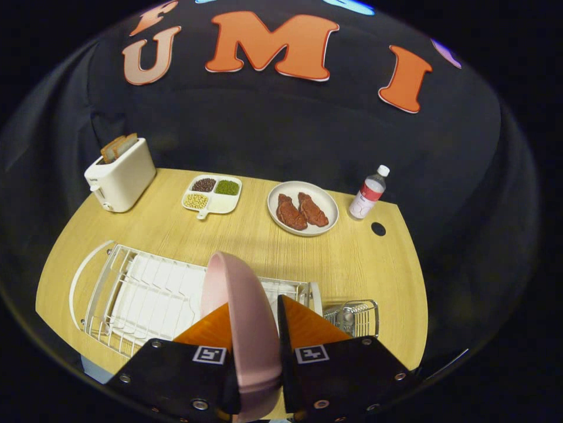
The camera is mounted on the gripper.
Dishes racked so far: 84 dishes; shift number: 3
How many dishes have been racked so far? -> So far, 84 dishes have been racked.
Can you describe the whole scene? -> A black and orange gripper is holding a pink dish over a light wooden table with a white rack on it. Behind the rack are a white toaster with bread in it, a divided dish of small foods, a plate with two brown pieces that look like meat, and a bottle with a white cap. A dark cloth hangs behind the table, with large orange letters on it.
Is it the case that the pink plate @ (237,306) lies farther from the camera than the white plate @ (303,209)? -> No
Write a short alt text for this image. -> A gripper holding a pink dish over a table with a dish rack, a toaster and plates of food.
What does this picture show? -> A gripper holds a pink dish above a wooden table set with a toaster, food, a bottle and a white dish rack.
